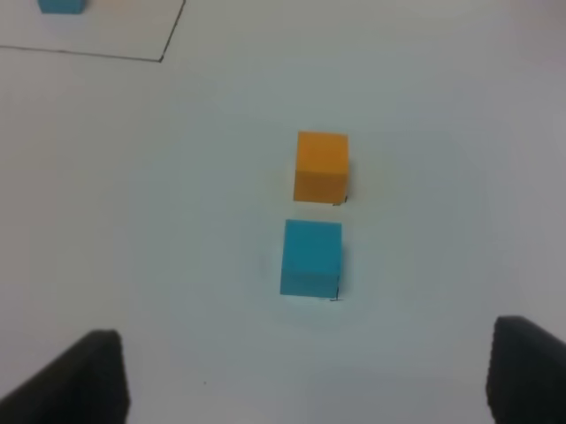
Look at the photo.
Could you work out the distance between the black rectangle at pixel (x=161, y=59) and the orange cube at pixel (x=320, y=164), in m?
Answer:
0.221 m
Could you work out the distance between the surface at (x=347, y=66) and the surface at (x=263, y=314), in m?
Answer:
0.273 m
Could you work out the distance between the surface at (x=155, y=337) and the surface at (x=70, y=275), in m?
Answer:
0.083 m
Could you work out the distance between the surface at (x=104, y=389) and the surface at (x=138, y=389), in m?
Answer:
0.267 m
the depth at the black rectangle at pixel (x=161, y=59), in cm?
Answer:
53.0 cm
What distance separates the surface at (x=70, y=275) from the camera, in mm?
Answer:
397 mm
